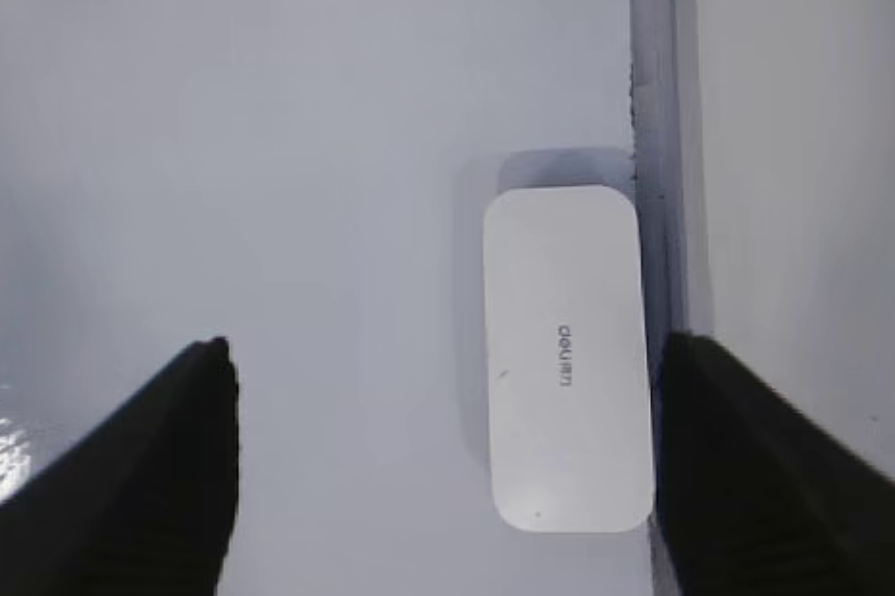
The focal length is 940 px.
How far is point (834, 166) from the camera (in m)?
0.395
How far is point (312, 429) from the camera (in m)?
0.402
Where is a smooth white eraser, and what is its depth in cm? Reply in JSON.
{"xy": [561, 245], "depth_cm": 36.9}
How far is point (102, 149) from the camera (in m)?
0.431
